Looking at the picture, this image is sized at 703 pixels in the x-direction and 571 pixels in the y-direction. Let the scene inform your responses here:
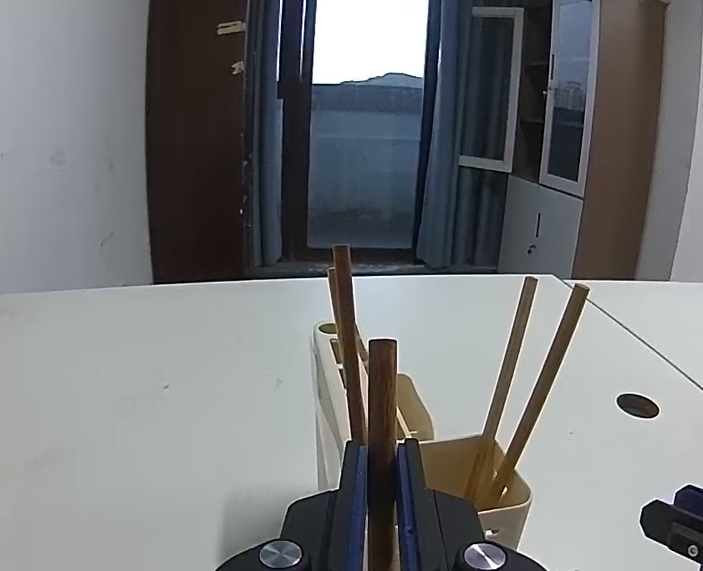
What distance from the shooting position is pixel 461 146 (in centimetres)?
302.8

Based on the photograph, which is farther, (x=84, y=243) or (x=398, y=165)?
(x=398, y=165)

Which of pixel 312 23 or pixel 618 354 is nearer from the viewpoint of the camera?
pixel 618 354

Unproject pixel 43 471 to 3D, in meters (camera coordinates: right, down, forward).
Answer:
(-0.306, 0.173, 0.415)

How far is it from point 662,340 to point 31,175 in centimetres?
141.6

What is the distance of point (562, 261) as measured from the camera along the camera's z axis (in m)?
2.341

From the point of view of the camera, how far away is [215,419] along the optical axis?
522 mm

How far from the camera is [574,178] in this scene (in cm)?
222.2

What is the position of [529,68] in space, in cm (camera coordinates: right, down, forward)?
(98.2, -125.5, 261.3)

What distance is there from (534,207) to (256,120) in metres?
1.595

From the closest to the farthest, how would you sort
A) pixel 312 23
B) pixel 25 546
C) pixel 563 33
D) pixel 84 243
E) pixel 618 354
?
1. pixel 25 546
2. pixel 618 354
3. pixel 84 243
4. pixel 563 33
5. pixel 312 23

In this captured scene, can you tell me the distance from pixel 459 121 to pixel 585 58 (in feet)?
3.325

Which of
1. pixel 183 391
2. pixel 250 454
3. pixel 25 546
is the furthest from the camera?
pixel 183 391

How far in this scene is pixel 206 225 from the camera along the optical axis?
2.216m

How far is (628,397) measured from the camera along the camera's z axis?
57.0 centimetres

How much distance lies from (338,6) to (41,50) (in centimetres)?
222.0

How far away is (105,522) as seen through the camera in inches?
14.44

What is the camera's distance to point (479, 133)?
2.991m

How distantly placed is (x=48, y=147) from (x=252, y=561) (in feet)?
4.677

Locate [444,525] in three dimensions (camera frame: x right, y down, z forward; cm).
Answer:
(1.7, 4.4, 8.7)

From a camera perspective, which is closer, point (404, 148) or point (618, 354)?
point (618, 354)

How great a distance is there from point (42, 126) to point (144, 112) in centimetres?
93.1

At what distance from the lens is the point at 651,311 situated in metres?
0.851
